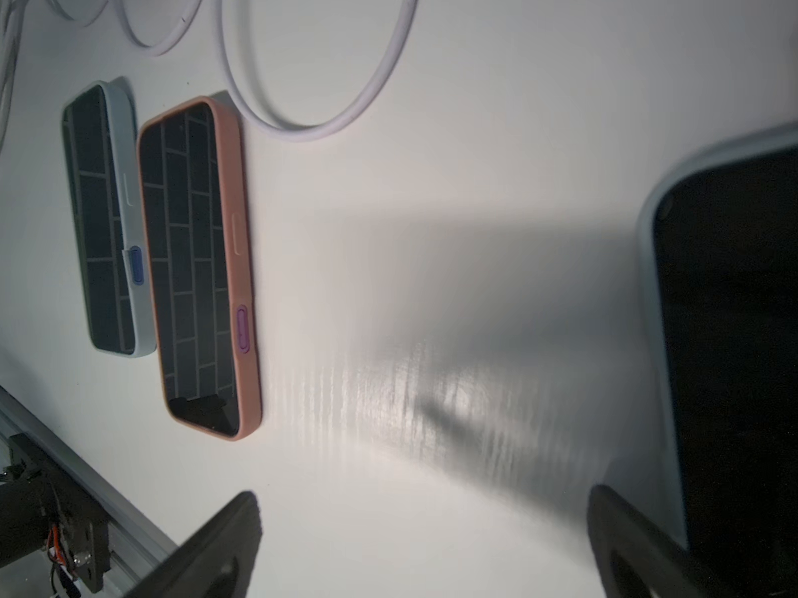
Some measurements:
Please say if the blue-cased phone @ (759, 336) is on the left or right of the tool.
My answer: right.

